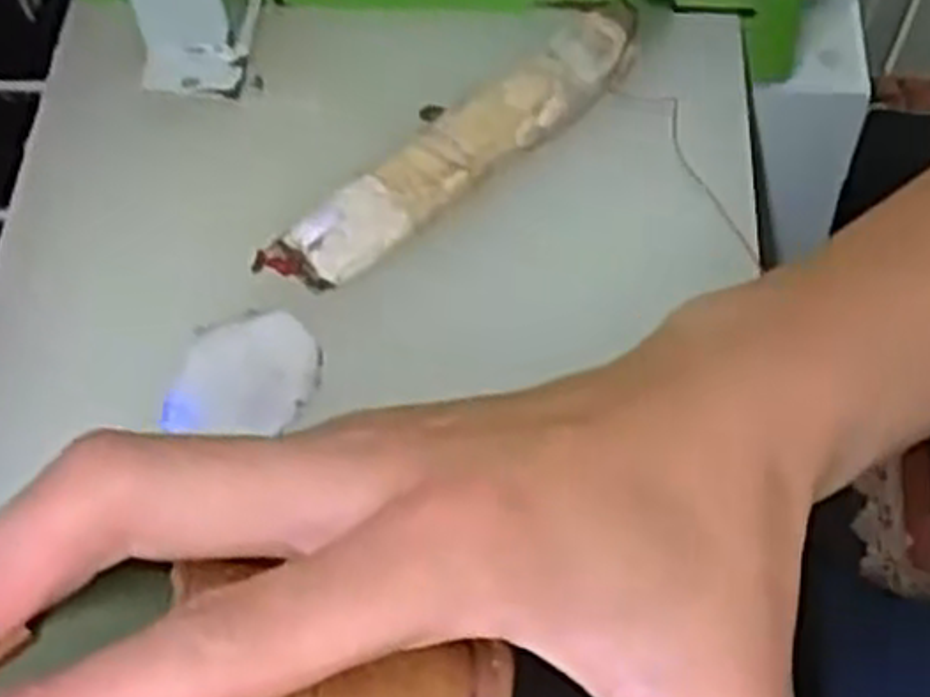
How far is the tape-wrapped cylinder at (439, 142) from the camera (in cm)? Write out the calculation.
Edge pixels: (277, 274), (634, 12)
Actual size ≈ 14.4 cm
Size in the image = √((634 − 277)² + (274 − 12)²) = 443 px
Focal length ≈ 1300 px
Distance = focal length × actual size / size in the image = 1300 × 14.4 / 443 = 42.3 cm
